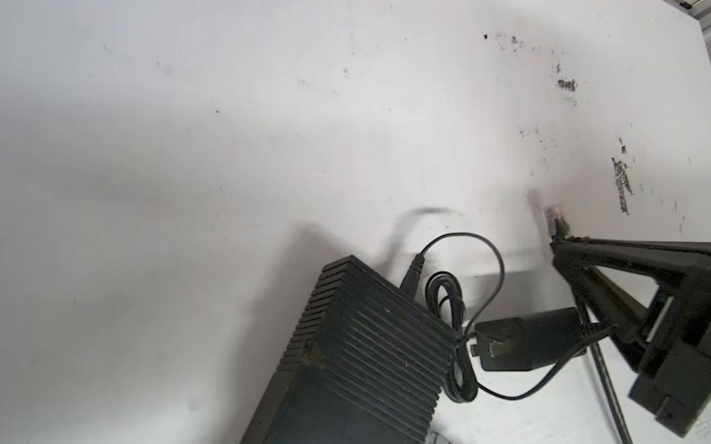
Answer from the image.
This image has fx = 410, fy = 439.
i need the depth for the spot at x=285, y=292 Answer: Maybe 183 millimetres.
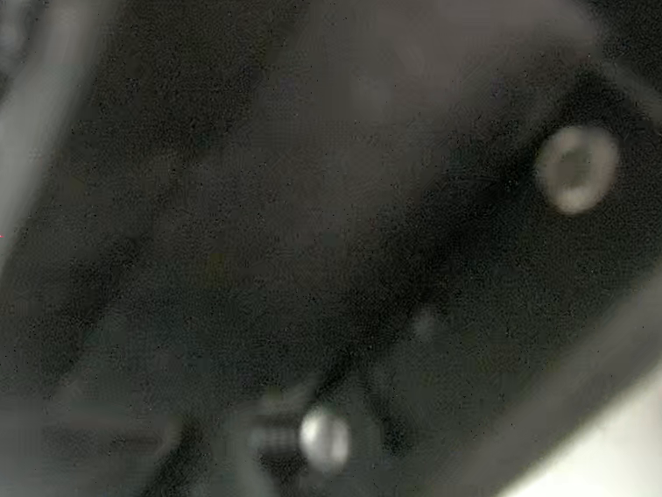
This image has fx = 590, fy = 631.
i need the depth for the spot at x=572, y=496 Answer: Maybe 107 millimetres.
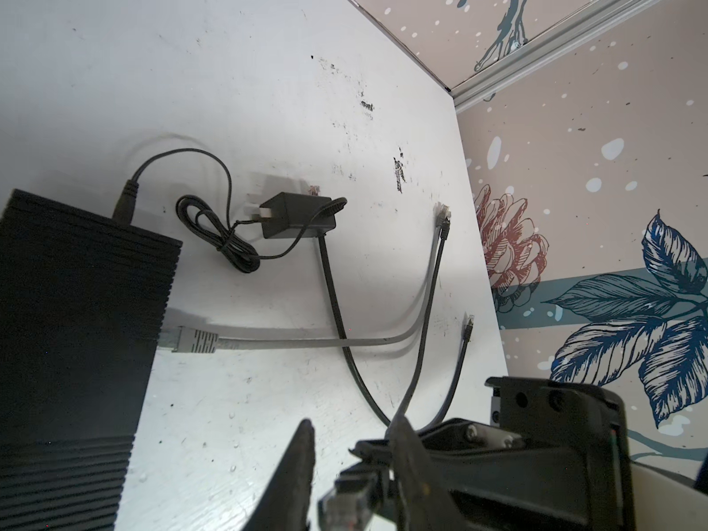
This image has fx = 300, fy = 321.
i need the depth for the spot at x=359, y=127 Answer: Maybe 360 millimetres.
